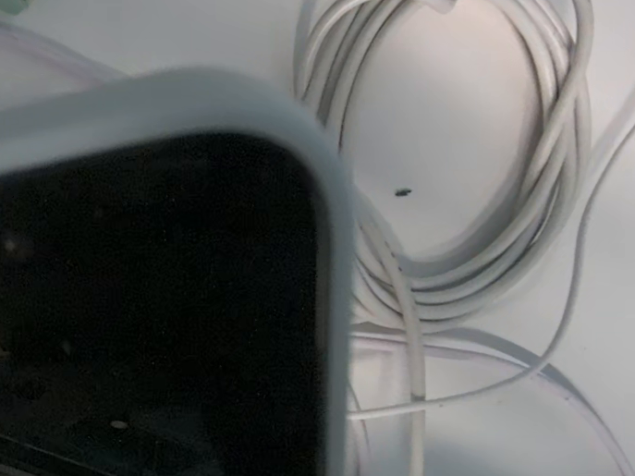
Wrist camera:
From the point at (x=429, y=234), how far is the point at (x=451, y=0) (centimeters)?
8.0 centimeters
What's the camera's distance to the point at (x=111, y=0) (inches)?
7.3 inches
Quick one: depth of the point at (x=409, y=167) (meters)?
0.261 meters
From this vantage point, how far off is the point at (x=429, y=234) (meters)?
0.271 meters
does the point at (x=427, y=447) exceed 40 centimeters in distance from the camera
no
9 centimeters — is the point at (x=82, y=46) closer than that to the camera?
no
